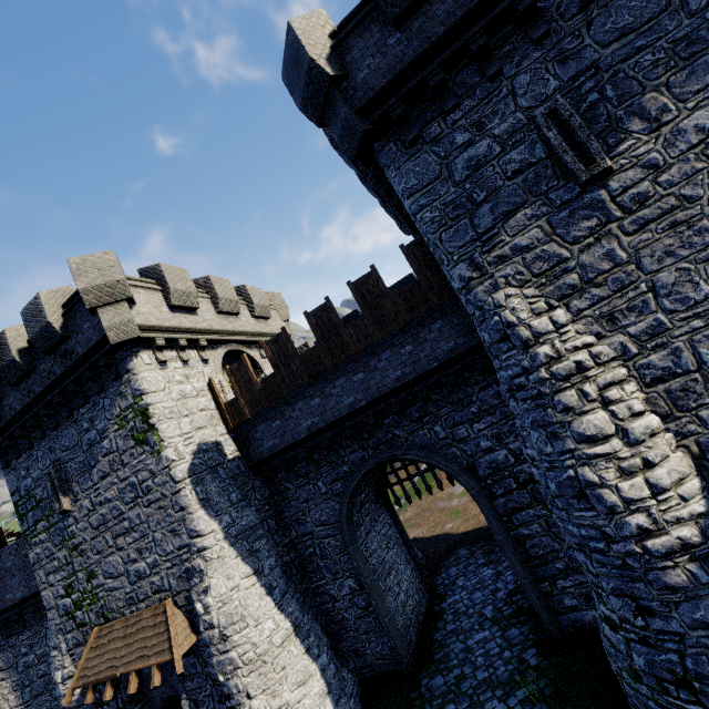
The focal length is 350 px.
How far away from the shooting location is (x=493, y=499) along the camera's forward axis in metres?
10.8

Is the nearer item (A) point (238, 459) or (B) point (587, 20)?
(B) point (587, 20)

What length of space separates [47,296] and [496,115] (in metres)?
15.0

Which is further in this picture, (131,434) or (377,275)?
(131,434)

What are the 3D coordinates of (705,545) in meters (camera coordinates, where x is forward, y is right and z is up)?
(5.99, 5.93, -3.23)

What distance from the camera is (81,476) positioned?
1316 cm

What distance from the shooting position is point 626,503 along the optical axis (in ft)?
20.8

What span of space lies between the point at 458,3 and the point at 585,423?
29.3 feet

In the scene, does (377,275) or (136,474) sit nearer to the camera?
(377,275)

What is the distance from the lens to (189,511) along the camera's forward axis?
36.8ft

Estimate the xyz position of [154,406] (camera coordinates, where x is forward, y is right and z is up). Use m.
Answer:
(11.83, -6.67, -1.72)

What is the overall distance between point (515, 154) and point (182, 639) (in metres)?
15.7

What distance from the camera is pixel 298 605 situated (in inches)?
476

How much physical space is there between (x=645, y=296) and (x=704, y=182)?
215 centimetres

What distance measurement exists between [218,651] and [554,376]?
1182 centimetres

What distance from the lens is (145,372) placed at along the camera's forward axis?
1212cm

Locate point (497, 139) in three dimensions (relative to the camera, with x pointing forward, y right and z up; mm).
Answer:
(7602, 3076, 4620)

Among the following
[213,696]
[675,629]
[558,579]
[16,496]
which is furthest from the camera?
[16,496]

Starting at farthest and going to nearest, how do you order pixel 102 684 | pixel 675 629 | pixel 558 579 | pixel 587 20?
pixel 102 684, pixel 558 579, pixel 587 20, pixel 675 629

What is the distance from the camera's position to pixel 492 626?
1198cm

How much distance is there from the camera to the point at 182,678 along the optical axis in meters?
11.4

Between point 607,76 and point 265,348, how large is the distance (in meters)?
11.4

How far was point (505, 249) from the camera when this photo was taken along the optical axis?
7582mm
